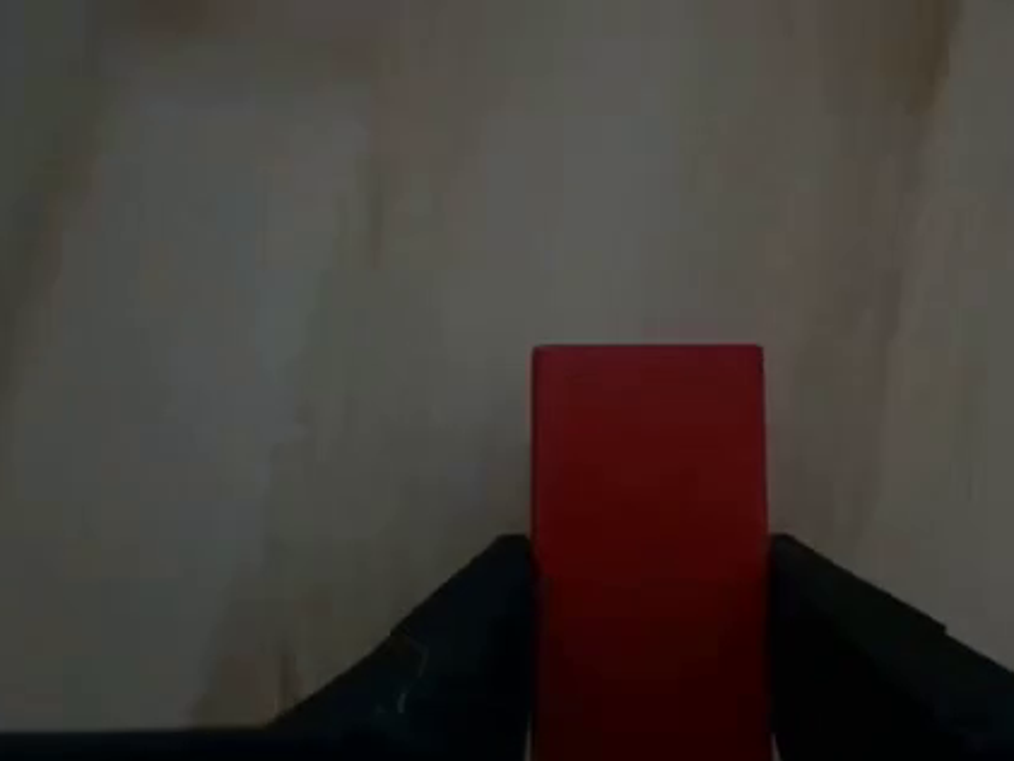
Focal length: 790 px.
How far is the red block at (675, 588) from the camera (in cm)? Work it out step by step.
Actual size ≈ 2.6 cm
Endpoints: (543, 588), (764, 588)
Size in pixels = 764 - 543 = 221 px
Distance = focal length × actual size / size in pixels = 790 × 2.6 / 221 = 9.3 cm
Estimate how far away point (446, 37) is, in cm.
13.0
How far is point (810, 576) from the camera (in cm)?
9.1
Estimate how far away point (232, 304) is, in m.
0.121
